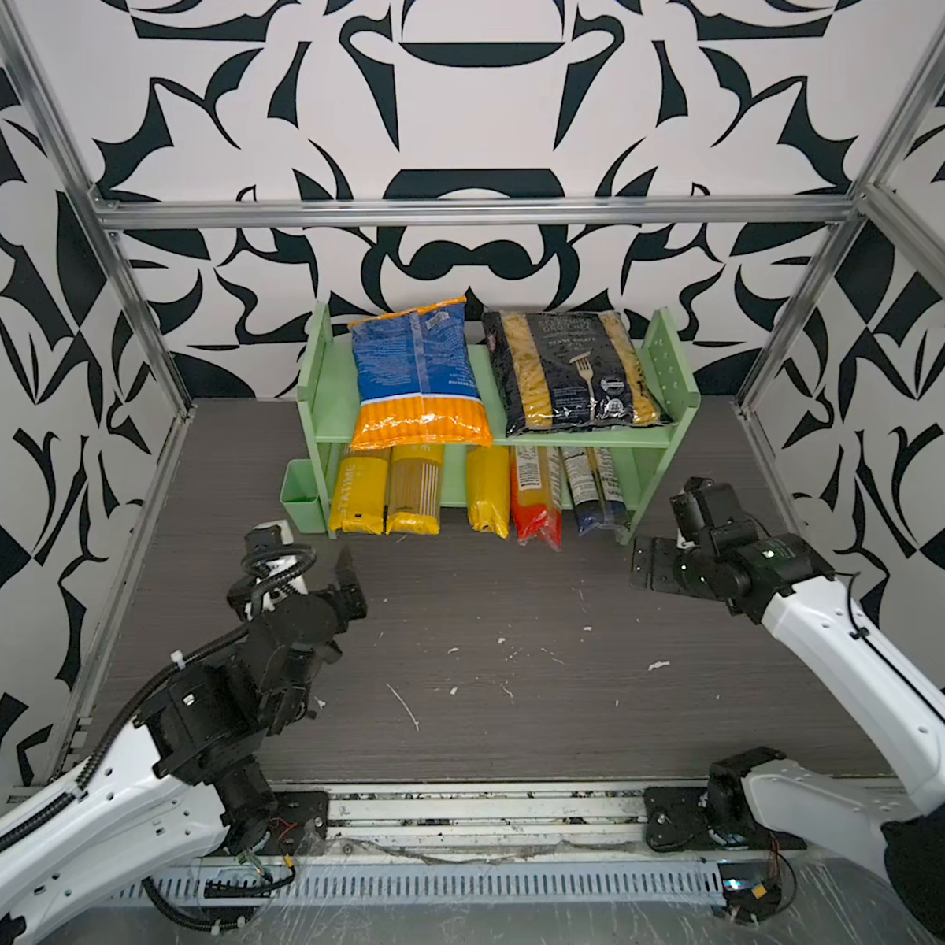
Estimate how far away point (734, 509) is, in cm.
62.1
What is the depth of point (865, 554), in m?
0.945
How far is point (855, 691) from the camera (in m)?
0.473
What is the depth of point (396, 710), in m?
0.846
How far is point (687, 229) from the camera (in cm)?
99.6
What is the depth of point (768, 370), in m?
1.184
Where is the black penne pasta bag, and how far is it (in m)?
(576, 368), 0.804 m
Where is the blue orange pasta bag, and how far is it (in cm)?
(415, 383), 78.8 cm
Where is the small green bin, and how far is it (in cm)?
(299, 494), 105.1 cm
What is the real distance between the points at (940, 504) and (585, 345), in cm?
48.7
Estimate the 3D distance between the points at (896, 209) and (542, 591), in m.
0.765
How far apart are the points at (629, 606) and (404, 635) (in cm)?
35.9
